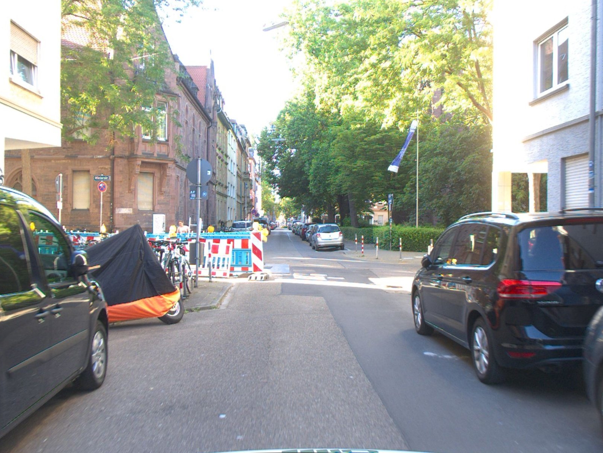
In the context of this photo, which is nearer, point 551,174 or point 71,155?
point 551,174

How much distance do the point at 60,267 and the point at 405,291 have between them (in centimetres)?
1066

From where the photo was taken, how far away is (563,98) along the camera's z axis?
41.8 feet

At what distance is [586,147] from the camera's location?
1168 centimetres

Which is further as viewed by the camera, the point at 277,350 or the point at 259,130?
the point at 259,130

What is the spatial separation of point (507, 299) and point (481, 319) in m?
0.91

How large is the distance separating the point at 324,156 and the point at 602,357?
45037mm

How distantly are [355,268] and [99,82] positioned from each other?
41.4 feet

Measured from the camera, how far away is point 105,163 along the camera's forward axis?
32239mm

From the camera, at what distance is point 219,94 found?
52950 millimetres

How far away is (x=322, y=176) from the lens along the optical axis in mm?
48904

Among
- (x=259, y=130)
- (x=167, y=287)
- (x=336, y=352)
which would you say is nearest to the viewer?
(x=336, y=352)

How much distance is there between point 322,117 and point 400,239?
26593 millimetres

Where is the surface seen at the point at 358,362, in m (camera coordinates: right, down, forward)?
(0.65, 1.46, 6.89)

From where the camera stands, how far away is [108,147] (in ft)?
91.2

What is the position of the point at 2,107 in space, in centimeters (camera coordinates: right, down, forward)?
(-660, -250, 1339)

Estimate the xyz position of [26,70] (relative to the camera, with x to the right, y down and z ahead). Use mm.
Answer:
(-7063, -3818, 15556)

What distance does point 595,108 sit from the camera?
437 inches

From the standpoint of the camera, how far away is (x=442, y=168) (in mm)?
33506

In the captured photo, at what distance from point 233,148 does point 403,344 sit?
6852cm

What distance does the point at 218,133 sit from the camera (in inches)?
2373

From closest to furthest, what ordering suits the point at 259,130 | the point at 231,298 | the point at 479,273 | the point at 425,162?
the point at 479,273 → the point at 231,298 → the point at 425,162 → the point at 259,130

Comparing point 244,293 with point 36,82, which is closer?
point 244,293
